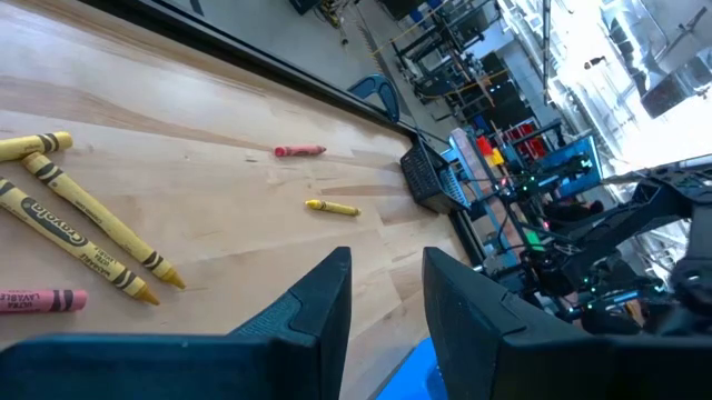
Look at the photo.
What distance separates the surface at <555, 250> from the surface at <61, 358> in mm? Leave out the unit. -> 778
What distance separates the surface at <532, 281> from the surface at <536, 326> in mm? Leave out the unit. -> 712
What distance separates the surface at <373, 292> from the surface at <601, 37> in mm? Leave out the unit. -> 4865
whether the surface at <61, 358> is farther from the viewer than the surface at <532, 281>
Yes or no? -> no
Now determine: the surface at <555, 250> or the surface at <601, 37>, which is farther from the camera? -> surface at <601, 37>
